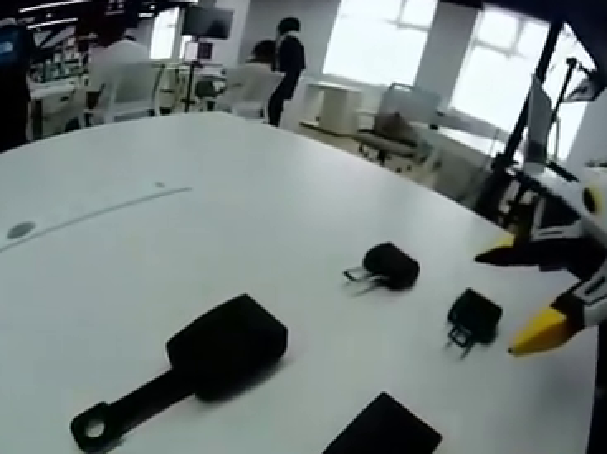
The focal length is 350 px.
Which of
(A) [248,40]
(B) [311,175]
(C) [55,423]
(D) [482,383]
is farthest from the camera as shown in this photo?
(A) [248,40]

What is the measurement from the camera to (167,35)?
517.6 cm

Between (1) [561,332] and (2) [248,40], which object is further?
(2) [248,40]

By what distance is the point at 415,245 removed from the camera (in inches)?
18.05

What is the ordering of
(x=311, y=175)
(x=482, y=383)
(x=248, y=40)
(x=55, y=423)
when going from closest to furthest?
1. (x=55, y=423)
2. (x=482, y=383)
3. (x=311, y=175)
4. (x=248, y=40)

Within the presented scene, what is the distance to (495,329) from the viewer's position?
32.4 cm

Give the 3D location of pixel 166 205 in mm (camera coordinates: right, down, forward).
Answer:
(-180, -35, 438)

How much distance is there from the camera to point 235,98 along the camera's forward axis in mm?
3008

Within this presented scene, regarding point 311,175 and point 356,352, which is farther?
point 311,175

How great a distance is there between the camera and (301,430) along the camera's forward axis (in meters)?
0.192

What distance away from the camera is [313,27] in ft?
17.346

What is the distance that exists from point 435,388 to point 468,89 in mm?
4799

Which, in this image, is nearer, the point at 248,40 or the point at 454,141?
the point at 454,141

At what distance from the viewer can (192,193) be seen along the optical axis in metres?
0.480

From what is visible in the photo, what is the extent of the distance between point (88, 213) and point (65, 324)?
8.25 inches

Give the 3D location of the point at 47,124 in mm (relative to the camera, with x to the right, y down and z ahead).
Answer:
(-2014, -965, 2178)

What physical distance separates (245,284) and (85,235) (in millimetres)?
209

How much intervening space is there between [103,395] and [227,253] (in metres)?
0.198

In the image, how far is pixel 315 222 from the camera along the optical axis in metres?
0.462

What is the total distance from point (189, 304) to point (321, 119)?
479.0 cm

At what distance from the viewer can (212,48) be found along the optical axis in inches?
142.03

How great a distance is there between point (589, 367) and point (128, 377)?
1.582 ft

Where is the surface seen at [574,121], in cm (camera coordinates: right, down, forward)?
(316.9, -152.5, 317.4)
